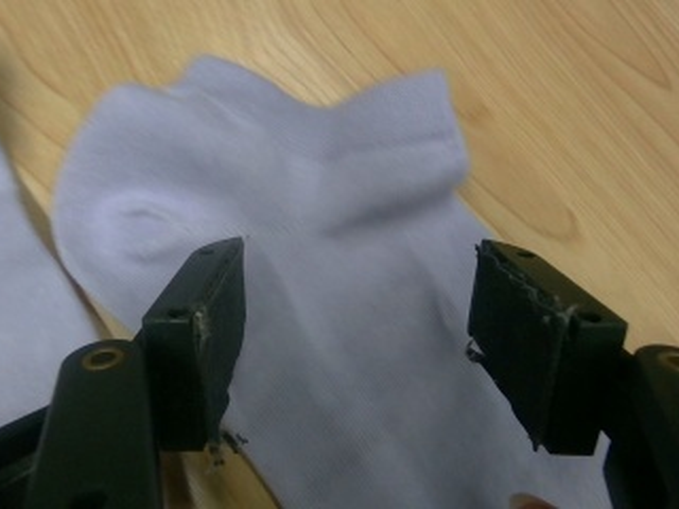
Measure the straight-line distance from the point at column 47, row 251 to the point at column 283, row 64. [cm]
approx. 7.8cm
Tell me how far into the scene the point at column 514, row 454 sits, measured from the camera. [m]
approx. 0.096m
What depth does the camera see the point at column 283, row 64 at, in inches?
approx. 5.0in
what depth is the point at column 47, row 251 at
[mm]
approx. 100mm
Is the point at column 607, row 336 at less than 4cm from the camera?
no
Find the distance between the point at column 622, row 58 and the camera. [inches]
approx. 6.0in
